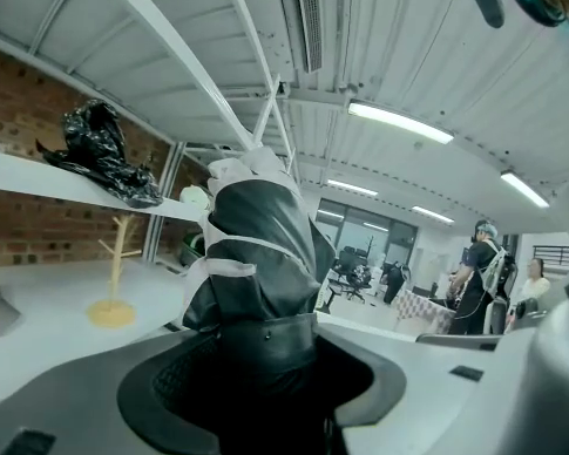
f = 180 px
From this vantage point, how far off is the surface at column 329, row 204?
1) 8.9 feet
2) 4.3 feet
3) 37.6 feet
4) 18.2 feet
4) 18.2 feet
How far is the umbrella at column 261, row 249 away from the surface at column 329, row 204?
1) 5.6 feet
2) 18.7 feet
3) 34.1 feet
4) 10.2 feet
2) 18.7 feet
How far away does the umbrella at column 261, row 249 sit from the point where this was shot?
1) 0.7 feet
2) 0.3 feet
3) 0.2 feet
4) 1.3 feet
2) 0.3 feet
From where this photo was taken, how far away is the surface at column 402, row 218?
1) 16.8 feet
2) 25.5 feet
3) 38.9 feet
1) 16.8 feet
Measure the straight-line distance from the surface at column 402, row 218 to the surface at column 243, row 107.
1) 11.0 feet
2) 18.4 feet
2) 18.4 feet
